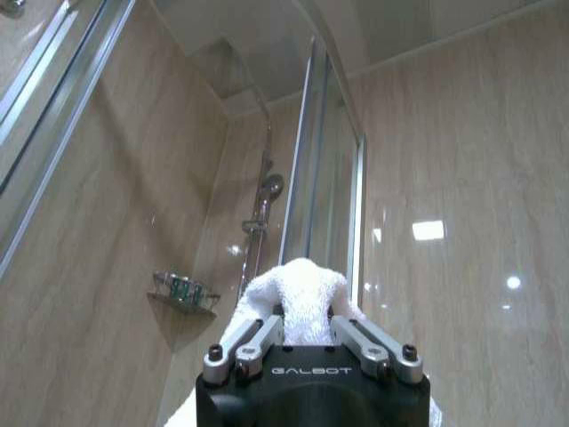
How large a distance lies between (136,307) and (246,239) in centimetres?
52.9

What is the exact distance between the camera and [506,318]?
0.824 metres

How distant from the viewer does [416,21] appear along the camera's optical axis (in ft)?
4.256

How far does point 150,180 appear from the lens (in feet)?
4.404

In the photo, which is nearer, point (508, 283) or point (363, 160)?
point (508, 283)

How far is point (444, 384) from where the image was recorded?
83.3 cm

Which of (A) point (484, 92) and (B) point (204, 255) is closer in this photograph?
(A) point (484, 92)

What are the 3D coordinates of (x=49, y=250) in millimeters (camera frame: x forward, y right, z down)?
(968, -806, 81)

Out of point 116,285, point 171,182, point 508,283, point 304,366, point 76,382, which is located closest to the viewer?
point 304,366

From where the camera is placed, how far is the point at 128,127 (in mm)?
1267

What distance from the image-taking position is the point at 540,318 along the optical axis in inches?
31.05

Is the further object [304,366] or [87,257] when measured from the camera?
[87,257]

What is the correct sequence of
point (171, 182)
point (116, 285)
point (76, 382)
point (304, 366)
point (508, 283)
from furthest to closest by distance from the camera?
point (171, 182) → point (116, 285) → point (76, 382) → point (508, 283) → point (304, 366)

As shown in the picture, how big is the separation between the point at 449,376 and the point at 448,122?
2.415ft

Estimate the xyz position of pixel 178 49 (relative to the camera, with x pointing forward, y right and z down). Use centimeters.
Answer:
(157.9, -60.1, -69.8)

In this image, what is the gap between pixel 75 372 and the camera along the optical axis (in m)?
1.008

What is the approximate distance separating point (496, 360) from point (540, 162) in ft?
1.710

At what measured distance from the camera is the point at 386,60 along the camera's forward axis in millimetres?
1445

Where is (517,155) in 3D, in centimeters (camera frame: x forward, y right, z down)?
(98.2, 79.1, -16.3)

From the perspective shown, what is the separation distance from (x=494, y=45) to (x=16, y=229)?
1.629 m

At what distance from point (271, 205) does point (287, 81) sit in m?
0.557

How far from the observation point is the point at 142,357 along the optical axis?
1.237 m

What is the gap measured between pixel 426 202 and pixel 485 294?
309 mm
